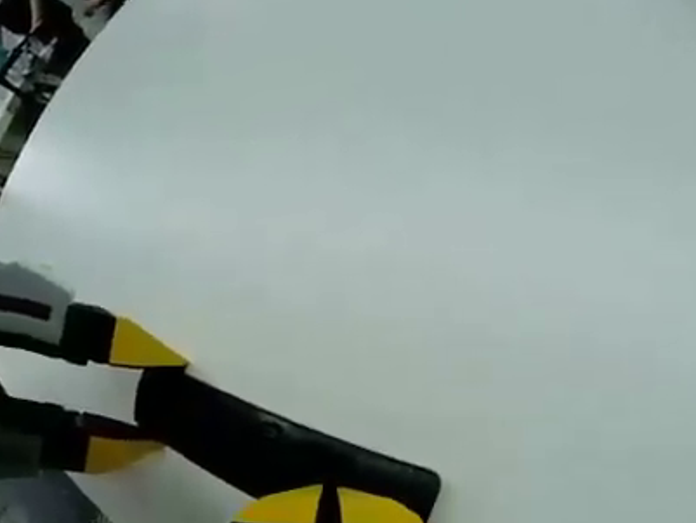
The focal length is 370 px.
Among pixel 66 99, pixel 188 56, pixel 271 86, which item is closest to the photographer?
pixel 271 86

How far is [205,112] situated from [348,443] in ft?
0.771

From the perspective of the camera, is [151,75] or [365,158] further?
[151,75]

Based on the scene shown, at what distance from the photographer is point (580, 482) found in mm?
97

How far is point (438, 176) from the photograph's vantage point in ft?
0.520

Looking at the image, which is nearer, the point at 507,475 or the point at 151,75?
the point at 507,475

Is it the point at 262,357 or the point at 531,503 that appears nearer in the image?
the point at 531,503

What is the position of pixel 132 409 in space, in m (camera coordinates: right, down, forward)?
(-0.124, 0.082, 0.172)

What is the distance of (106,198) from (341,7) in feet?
0.785

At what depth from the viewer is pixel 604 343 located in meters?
0.113

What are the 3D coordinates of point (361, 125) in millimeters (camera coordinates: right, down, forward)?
(8, -71, 183)

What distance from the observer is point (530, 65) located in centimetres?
16.3

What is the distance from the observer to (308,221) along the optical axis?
17.3cm

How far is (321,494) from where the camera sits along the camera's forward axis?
9.0cm

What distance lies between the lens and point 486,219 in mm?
145

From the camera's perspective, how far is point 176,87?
27.1cm

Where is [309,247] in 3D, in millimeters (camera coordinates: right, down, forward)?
(-17, -6, 168)

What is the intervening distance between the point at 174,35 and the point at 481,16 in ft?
1.079

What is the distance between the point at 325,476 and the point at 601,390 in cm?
11.2

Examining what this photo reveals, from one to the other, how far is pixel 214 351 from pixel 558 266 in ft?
0.522

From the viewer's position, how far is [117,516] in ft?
0.487

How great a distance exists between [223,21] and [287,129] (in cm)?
20.9

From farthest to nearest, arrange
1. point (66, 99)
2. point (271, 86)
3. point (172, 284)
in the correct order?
point (66, 99), point (271, 86), point (172, 284)
